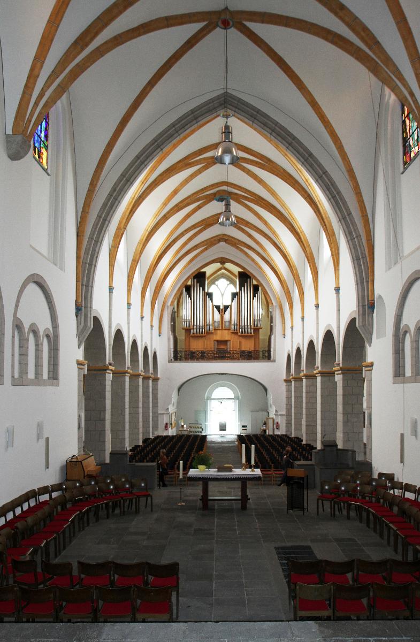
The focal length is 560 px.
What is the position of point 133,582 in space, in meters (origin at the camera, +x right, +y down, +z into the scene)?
(-0.95, 3.27, 7.03)

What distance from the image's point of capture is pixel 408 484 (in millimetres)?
11656

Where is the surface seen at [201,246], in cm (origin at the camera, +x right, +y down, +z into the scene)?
(-48, -422, 3188)

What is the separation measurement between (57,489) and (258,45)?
11.1 meters

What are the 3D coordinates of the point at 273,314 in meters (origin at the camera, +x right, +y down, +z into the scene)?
(3.91, -0.41, 34.91)

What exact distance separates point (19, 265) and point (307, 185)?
10.9 metres

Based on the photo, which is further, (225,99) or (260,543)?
(225,99)

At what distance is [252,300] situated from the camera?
3691 cm

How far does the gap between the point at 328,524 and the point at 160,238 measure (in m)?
17.5

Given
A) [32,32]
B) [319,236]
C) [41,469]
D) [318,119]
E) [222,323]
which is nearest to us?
[32,32]

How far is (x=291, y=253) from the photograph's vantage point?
26297 mm

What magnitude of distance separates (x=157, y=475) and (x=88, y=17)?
39.8 feet

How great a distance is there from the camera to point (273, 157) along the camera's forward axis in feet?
63.8

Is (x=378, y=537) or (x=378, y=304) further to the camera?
(x=378, y=304)

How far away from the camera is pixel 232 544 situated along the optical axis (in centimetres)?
1042

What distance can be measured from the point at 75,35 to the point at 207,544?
9855mm

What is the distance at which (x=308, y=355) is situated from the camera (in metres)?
25.6

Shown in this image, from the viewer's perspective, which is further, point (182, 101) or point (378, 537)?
point (182, 101)

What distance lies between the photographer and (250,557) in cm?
961

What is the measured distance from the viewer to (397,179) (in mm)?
13523

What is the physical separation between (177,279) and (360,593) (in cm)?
2965

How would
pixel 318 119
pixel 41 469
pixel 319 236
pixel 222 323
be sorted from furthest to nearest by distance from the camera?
1. pixel 222 323
2. pixel 319 236
3. pixel 318 119
4. pixel 41 469

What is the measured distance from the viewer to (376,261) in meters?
15.1
